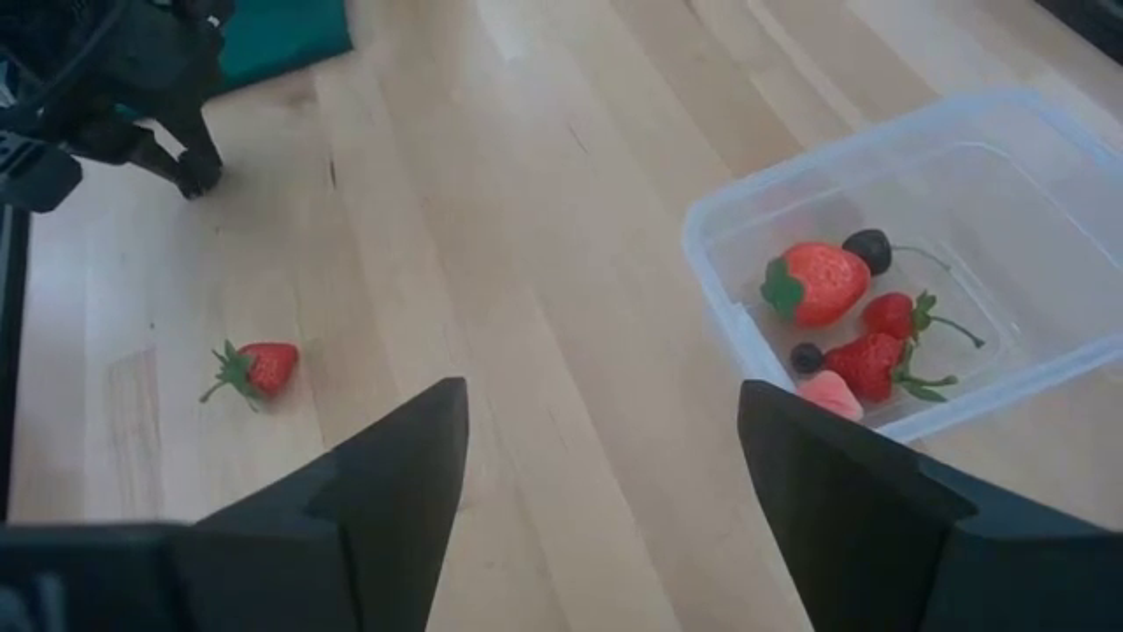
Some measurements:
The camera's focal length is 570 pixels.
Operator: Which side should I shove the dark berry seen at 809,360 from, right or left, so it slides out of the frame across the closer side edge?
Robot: Left.
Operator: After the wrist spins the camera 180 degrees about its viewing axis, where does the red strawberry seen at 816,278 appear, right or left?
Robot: Left.
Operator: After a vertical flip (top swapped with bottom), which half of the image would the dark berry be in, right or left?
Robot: Right.
